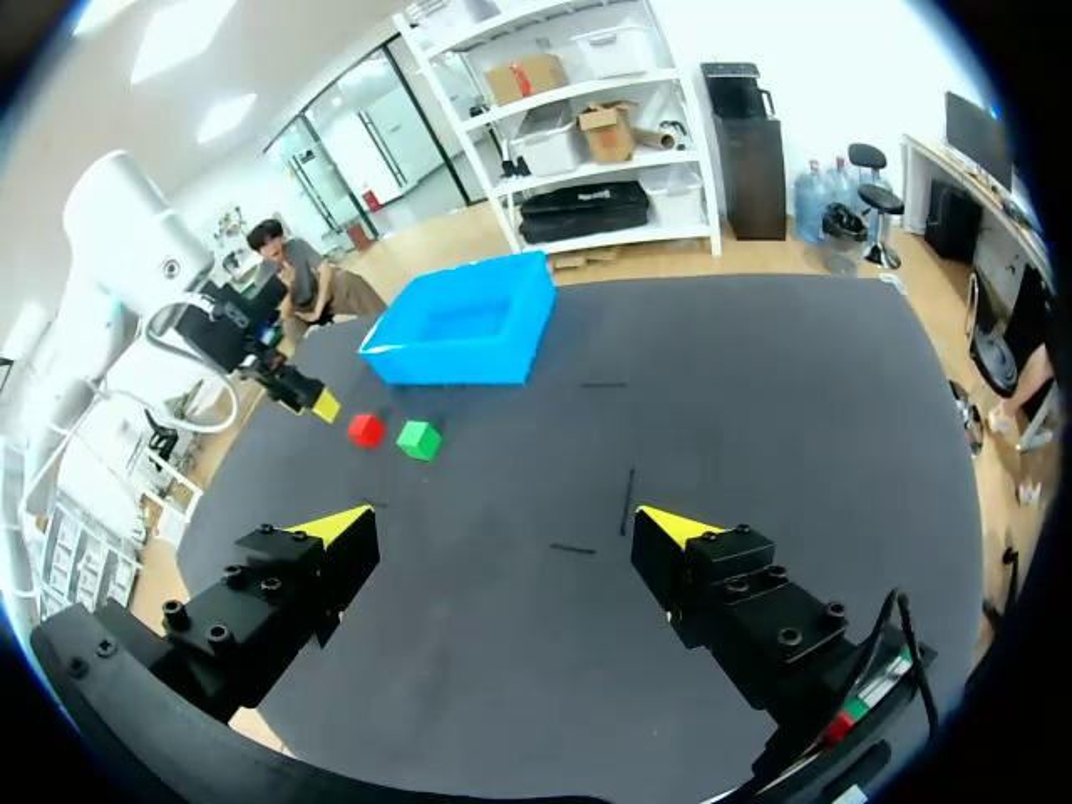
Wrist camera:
Question: If a camera's view just spans the box @ x=461, y=327, would the cubes at that same distance fit inside it too?
Answer: yes

Question: Which would be harder to squeeze onto a nearly full shelf, the cubes or the box @ x=461, y=327?
Answer: the box

